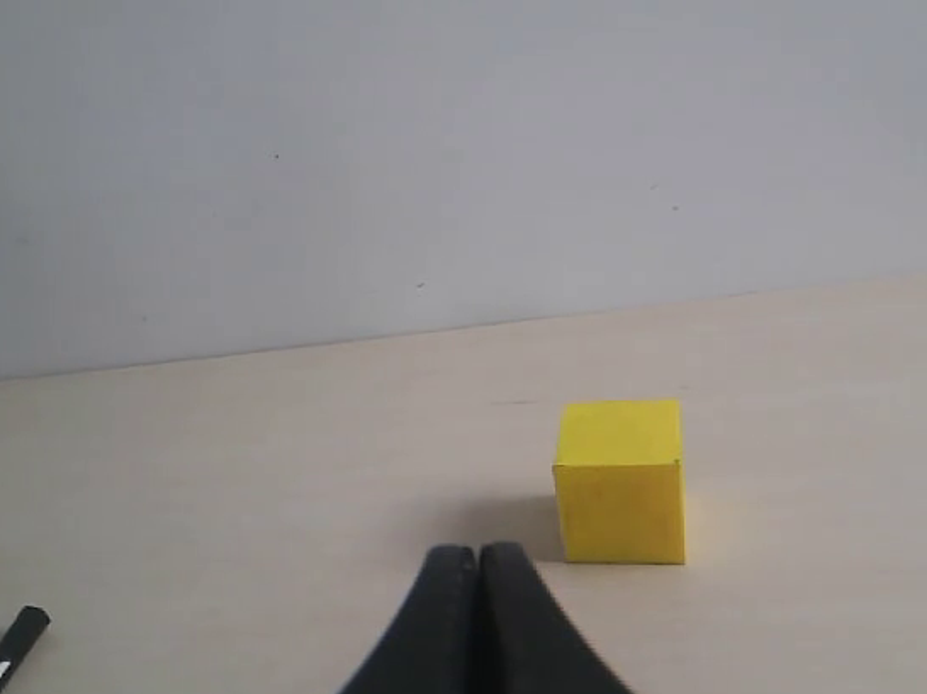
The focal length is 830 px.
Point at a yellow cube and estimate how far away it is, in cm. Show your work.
Location: (617, 470)
Endpoints: (616, 402), (620, 560)
Span in pixels = sqrt((620 - 616)**2 + (560 - 402)**2) = 158 px
Real span ~ 7.6 cm
Depth = focal length * real span / span in pixels = 830 * 7.6 / 158 = 39.9 cm
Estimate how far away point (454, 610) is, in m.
0.095
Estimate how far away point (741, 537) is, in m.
0.404
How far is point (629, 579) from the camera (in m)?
0.390
